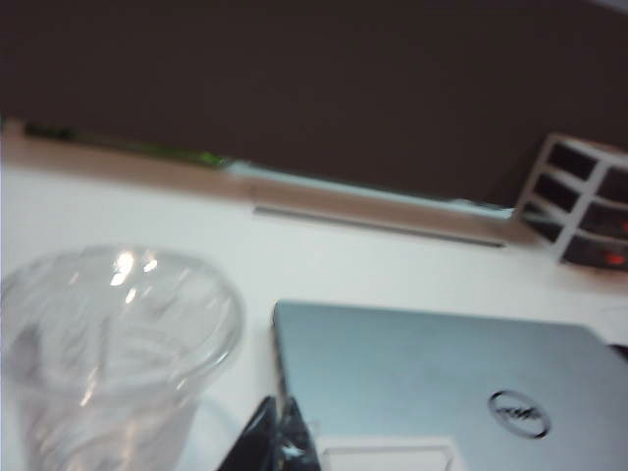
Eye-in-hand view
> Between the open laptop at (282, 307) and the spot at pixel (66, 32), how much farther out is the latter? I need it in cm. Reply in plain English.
This image doesn't seem to have an open laptop in it.
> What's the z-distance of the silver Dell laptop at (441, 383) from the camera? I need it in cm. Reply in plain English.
That's 31.5 centimeters.
